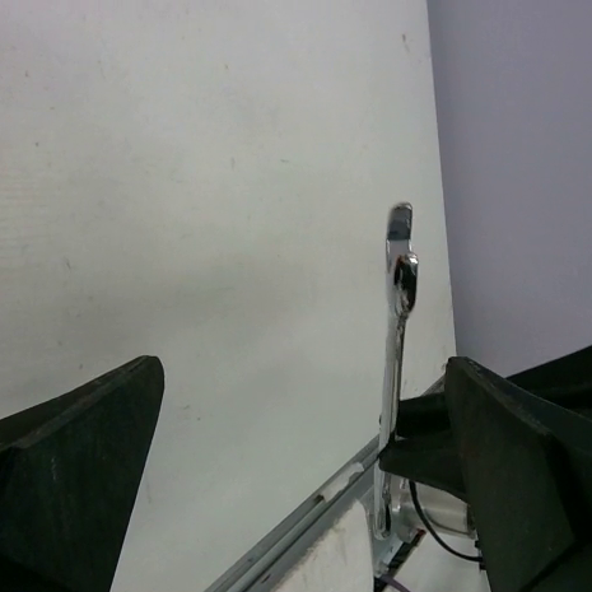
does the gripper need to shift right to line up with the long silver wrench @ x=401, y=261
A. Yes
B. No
A

